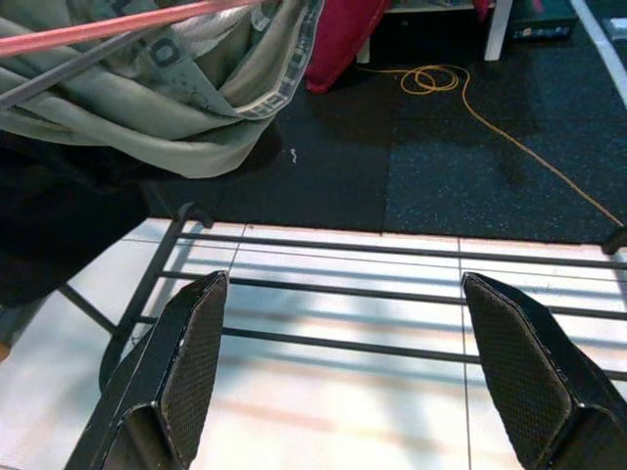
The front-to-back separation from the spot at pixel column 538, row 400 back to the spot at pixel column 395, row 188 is 99.0 centimetres.
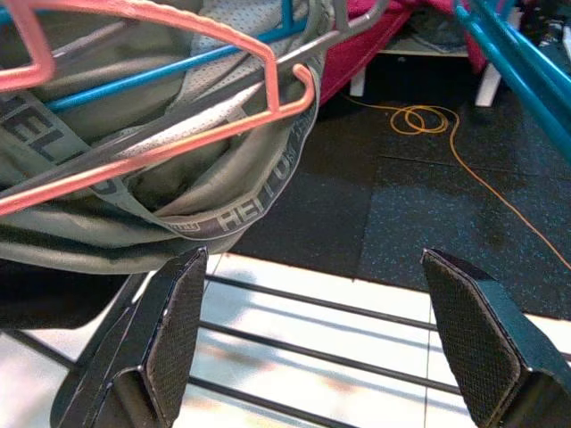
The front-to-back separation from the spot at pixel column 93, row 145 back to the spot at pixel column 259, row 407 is 54.2 centimetres.
